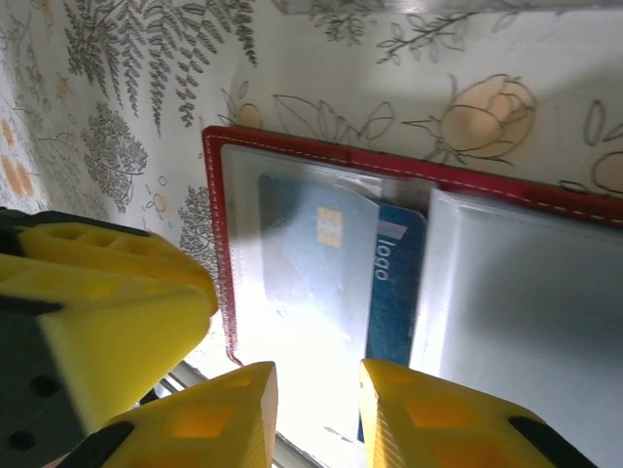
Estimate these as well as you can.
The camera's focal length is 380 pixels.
Which horizontal direction in the frame should the gripper slide to line up with the darker blue card at x=395, y=302?

Right.

What should the robot do to move the darker blue card at x=395, y=302 to where the pale blue credit card at x=311, y=273 is? Give the distances along the camera's left/right, up/down and forward/back. Report lengths in m.

Left by 0.023 meters, up by 0.006 meters, forward by 0.018 meters.

